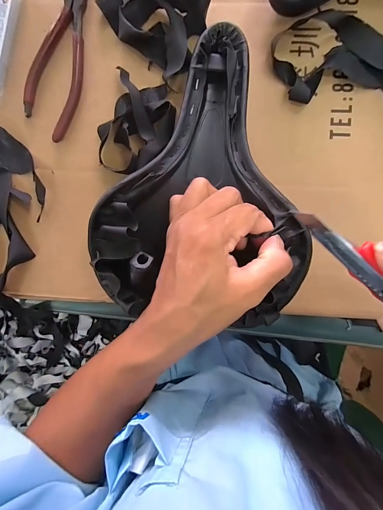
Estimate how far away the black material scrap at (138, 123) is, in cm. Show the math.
Endpoints: (157, 86), (128, 174)
Real size ~ 8.8 cm
Size in pixels = sqrt((157 - 128)**2 + (174 - 86)**2) = 93 px
Focal length ~ 260 px
Distance = focal length * real size / size in pixels = 260 * 8.8 / 93 = 24.6 cm
